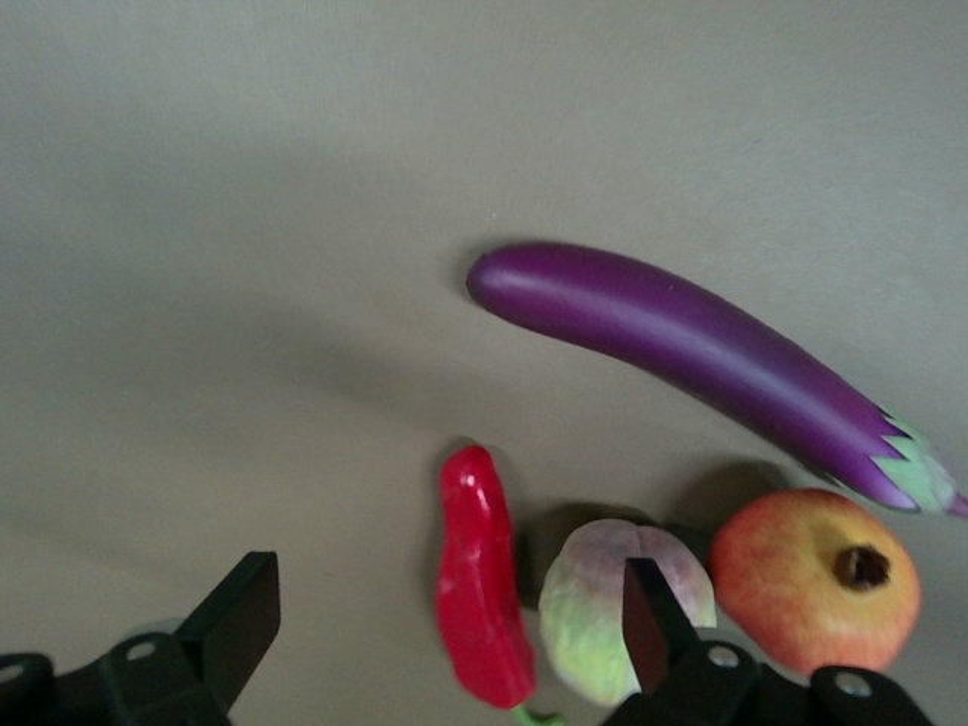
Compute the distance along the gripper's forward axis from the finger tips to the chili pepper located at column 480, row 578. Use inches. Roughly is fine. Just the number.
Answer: 4
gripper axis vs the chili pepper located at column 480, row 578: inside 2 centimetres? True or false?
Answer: false
